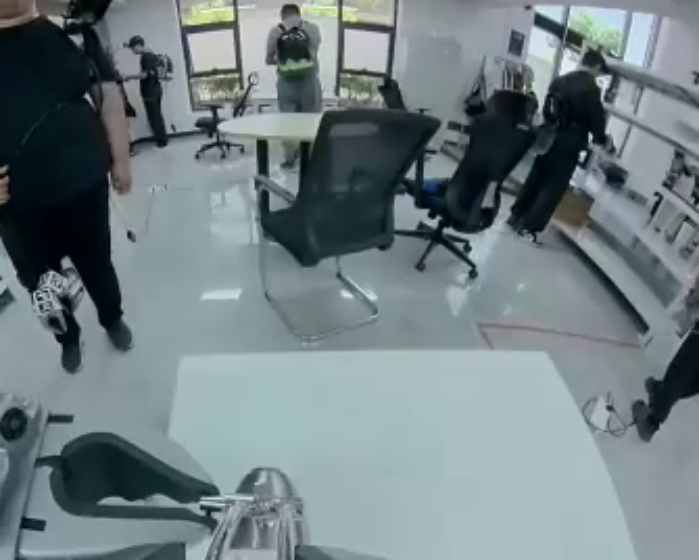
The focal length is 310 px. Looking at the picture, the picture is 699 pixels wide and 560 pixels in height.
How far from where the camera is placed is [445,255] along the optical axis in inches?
92.07

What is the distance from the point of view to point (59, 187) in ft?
2.38

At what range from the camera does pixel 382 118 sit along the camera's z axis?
104.9 centimetres

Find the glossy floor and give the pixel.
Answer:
(205, 289)

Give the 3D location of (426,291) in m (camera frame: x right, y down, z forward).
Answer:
(0.448, 0.057, 1.955)

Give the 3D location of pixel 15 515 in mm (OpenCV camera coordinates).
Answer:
(-146, 97, 62)

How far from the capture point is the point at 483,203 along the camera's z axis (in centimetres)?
188.4

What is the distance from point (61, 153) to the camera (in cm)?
70.1

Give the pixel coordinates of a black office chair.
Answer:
[339,187]

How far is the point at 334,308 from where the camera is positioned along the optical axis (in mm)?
1666

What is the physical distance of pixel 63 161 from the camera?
0.71 m

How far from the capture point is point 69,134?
2.318 ft

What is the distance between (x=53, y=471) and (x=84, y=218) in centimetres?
109.0
